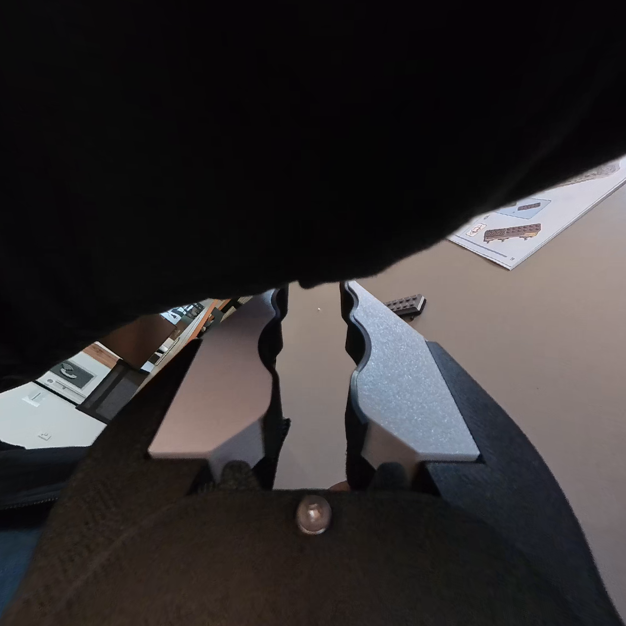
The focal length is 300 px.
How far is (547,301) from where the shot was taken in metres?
0.187

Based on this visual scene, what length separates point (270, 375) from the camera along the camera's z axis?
82 millimetres

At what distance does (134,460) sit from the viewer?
0.062 metres

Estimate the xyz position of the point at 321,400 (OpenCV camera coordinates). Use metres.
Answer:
(0.009, 0.087, 0.303)

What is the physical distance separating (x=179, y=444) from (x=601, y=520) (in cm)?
15.1

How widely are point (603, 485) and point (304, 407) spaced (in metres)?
0.238

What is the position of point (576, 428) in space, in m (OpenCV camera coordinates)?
(0.119, 0.052, 0.135)

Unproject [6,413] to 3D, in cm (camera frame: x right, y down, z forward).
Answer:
(-404.1, 132.7, 403.1)

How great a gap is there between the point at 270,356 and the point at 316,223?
6.5 cm

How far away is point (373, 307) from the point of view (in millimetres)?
112

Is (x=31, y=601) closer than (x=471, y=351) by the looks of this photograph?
Yes

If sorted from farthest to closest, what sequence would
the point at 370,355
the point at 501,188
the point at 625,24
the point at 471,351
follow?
the point at 471,351, the point at 370,355, the point at 501,188, the point at 625,24

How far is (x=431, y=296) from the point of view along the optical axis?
280mm

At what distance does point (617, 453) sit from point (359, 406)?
12.4 centimetres

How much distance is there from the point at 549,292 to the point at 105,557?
0.238 m

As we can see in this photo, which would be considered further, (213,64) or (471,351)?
(471,351)

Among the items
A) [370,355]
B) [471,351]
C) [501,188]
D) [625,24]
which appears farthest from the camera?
[471,351]

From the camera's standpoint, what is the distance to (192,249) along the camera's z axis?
0.203 ft

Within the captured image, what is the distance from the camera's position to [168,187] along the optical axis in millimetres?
53

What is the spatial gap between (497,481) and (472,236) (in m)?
0.285

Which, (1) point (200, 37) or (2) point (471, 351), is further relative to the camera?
(2) point (471, 351)

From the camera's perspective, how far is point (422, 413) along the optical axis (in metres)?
0.073

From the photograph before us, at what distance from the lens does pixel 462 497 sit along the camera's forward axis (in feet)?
0.189
